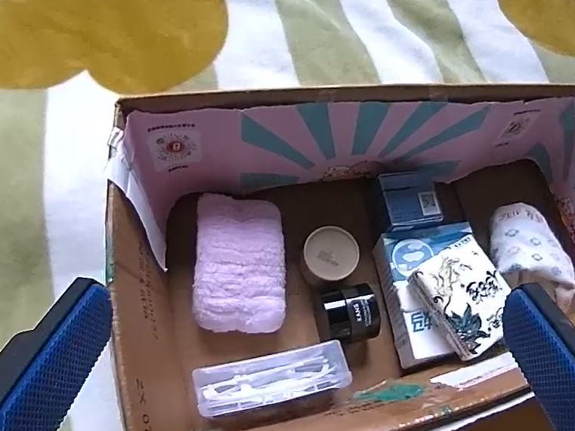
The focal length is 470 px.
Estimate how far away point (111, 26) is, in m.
0.369
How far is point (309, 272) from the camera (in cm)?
27.5
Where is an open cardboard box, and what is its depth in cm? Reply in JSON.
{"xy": [142, 369], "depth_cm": 18.0}
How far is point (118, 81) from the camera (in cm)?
34.7
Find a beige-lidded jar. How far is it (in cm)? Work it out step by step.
Position in the image: (332, 253)
Endpoints: (302, 253), (360, 253)
Span in pixels = 360 - 302 = 58 px
Actual span ≈ 3.6 cm
Depth = focal length * actual span / span in pixels = 470 * 3.6 / 58 = 29.2 cm
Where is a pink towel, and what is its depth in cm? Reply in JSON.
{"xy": [236, 263], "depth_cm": 25.5}
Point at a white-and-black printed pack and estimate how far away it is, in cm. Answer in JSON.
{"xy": [459, 298], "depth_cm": 24.3}
